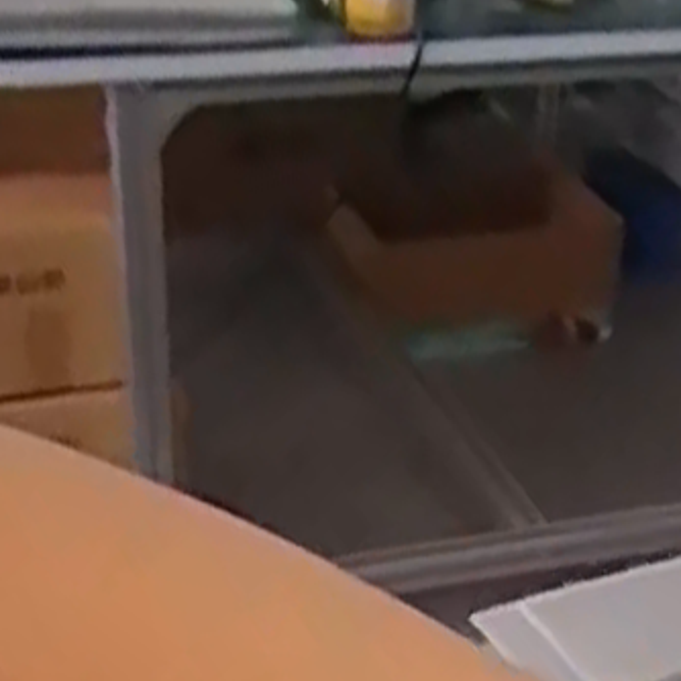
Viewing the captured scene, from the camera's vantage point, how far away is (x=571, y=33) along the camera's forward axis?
1.743m

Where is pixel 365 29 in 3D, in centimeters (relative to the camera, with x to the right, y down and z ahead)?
(2.7, -30.1, 160.6)

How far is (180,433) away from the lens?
69.50 inches

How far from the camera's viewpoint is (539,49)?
1.701 m

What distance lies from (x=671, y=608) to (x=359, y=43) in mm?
1081

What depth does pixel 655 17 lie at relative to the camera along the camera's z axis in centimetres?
172.9

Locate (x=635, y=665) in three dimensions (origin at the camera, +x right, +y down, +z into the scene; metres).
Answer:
(0.108, 0.118, 0.570)

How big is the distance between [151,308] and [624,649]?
110.9 centimetres

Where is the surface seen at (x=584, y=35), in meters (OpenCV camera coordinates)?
(0.262, -0.324, 1.745)

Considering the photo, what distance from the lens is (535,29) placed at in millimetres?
1681

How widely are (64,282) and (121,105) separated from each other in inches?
7.13

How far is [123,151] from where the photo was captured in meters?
1.543

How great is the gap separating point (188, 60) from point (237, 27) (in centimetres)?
5.8

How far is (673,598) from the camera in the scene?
61.1 centimetres

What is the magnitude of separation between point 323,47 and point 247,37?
7.6cm

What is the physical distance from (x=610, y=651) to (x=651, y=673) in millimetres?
17

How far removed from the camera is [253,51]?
1668 mm

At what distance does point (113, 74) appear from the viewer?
5.206 ft
